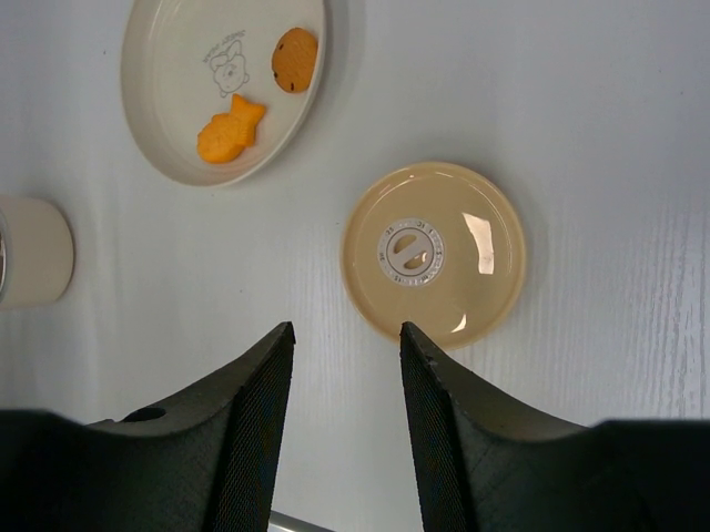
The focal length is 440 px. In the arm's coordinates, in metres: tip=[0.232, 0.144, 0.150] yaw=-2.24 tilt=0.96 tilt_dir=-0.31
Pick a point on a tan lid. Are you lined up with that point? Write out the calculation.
Tan lid: at (433, 257)
Where the gripper would land, going straight down: (442, 303)
Error right in the picture ≈ -0.005 m
Error up in the picture ≈ 0.028 m
Picture right, in the arm's axes = (cos(yaw), sin(yaw)) = (cos(-2.24), sin(-2.24)) = (-0.620, -0.784)
Picture up, in the arm's axes = (-sin(yaw), cos(yaw)) = (0.784, -0.620)
Move = error right * picture right + error up * picture up = -0.005 * (-0.620, -0.784) + 0.028 * (0.784, -0.620) = (0.025, -0.013) m
New position = tip + move = (0.232, 0.144) + (0.025, -0.013) = (0.257, 0.131) m
Distance to move = sqrt(0.025^2 + (-0.013)^2) = 0.028 m
Lined up (within 0.02 m)? 0.028 >= 0.02, so no
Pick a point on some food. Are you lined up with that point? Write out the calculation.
Food: at (296, 49)
Where the gripper would land, going straight down: (442, 303)
Error right in the picture ≈ -0.101 m
Error up in the picture ≈ 0.174 m
Picture right, in the arm's axes = (cos(yaw), sin(yaw)) = (cos(-2.24), sin(-2.24)) = (-0.620, -0.784)
Picture up, in the arm's axes = (-sin(yaw), cos(yaw)) = (0.784, -0.620)
Move = error right * picture right + error up * picture up = -0.101 * (-0.620, -0.784) + 0.174 * (0.784, -0.620) = (0.199, -0.029) m
New position = tip + move = (0.232, 0.144) + (0.199, -0.029) = (0.431, 0.115) m
Distance to move = sqrt(0.199^2 + (-0.029)^2) = 0.201 m
Lined up (within 0.02 m)? 0.201 >= 0.02, so no
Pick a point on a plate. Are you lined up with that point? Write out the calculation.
Plate: at (193, 52)
Where the gripper would land, going straight down: (442, 303)
Error right in the picture ≈ -0.206 m
Error up in the picture ≈ 0.198 m
Picture right, in the arm's axes = (cos(yaw), sin(yaw)) = (cos(-2.24), sin(-2.24)) = (-0.620, -0.784)
Picture up, in the arm's axes = (-sin(yaw), cos(yaw)) = (0.784, -0.620)
Move = error right * picture right + error up * picture up = -0.206 * (-0.620, -0.784) + 0.198 * (0.784, -0.620) = (0.283, 0.039) m
New position = tip + move = (0.232, 0.144) + (0.283, 0.039) = (0.515, 0.183) m
Distance to move = sqrt(0.283^2 + 0.039^2) = 0.286 m
Lined up (within 0.02 m)? 0.286 >= 0.02, so no
